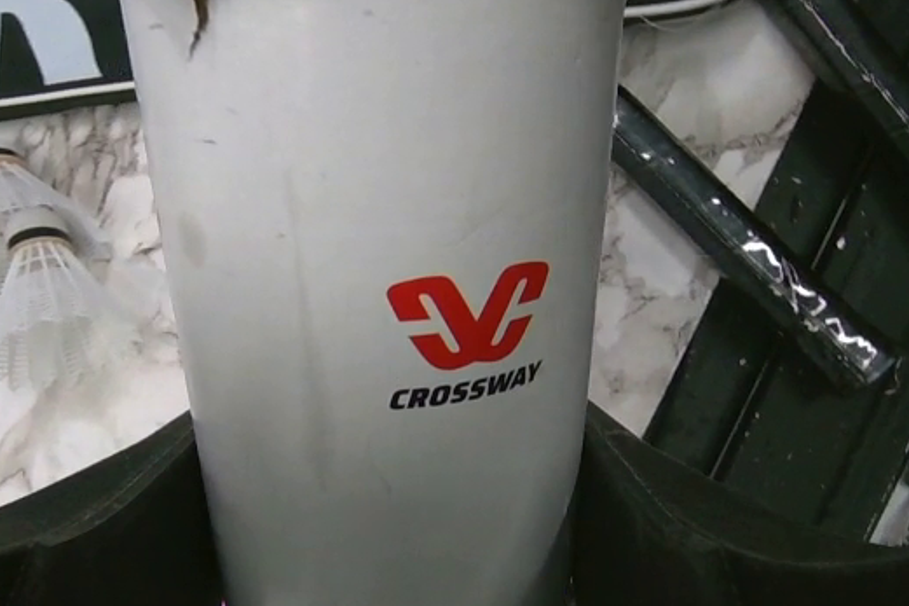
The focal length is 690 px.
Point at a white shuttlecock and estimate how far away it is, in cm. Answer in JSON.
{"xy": [49, 350], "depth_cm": 32.8}
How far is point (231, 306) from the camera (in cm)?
8.3
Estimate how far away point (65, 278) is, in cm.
29.2
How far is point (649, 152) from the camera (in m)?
0.276
